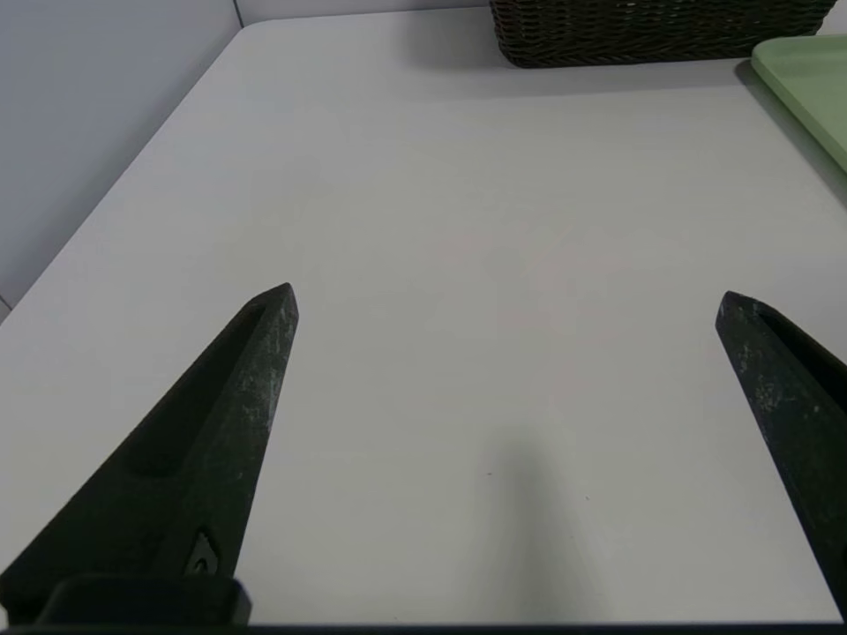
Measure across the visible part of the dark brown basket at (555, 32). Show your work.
True size ≈ 23.3 cm
Edges: (497, 33), (812, 33)
Size in pixels = 812 − 497 = 315 px
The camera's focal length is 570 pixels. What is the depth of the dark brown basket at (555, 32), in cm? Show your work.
Distance from the camera = focal length × true size / size in pixels = 570 × 23.3 / 315 = 42.2 cm
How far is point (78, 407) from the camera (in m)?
0.227
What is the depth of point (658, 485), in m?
0.188
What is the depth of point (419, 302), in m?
0.258
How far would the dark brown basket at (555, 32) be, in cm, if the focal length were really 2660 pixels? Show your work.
Distance from the camera = focal length × true size / size in pixels = 2660 × 23.3 / 315 = 196.8 cm
